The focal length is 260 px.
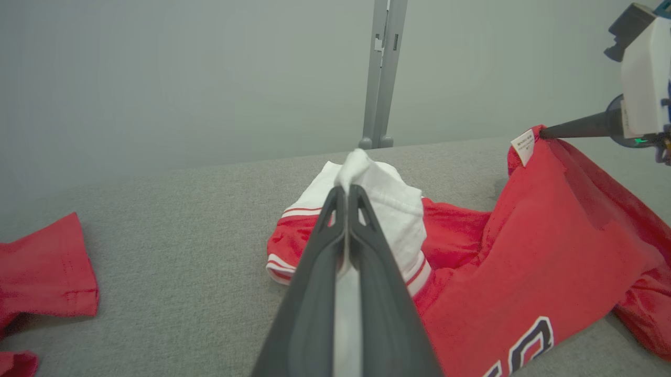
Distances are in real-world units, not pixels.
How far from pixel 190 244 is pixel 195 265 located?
0.028 m

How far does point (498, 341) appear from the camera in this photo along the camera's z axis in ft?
0.555

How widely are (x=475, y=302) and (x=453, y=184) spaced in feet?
0.590

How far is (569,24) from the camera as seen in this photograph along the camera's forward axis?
0.655 meters

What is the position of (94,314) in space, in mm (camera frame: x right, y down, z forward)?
(-181, 101, 181)

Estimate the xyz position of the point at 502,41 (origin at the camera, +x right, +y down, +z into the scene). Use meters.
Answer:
(0.433, -0.361, 0.646)

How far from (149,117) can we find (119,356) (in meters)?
0.535

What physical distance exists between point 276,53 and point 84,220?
1.465 feet

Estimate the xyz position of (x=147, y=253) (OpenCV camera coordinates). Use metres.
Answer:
(-0.174, 0.067, 0.231)

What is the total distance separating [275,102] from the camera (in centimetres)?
60.2

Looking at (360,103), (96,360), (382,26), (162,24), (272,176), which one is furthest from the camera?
(360,103)

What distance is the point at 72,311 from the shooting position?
172 millimetres

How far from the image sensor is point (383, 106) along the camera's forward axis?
68.0 centimetres

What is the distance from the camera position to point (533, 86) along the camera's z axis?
2.443 feet

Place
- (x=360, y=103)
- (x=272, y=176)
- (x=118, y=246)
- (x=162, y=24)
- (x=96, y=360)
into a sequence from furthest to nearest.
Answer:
(x=360, y=103) → (x=162, y=24) → (x=272, y=176) → (x=118, y=246) → (x=96, y=360)

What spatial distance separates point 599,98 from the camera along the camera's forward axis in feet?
2.717

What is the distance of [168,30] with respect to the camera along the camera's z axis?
0.473m

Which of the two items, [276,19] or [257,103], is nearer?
[276,19]

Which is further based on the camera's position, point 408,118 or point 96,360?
point 408,118

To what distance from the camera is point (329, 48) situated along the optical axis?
56.7 centimetres

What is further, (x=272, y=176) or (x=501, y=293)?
(x=272, y=176)

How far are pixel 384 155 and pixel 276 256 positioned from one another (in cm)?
26.1

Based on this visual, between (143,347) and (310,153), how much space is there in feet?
1.866
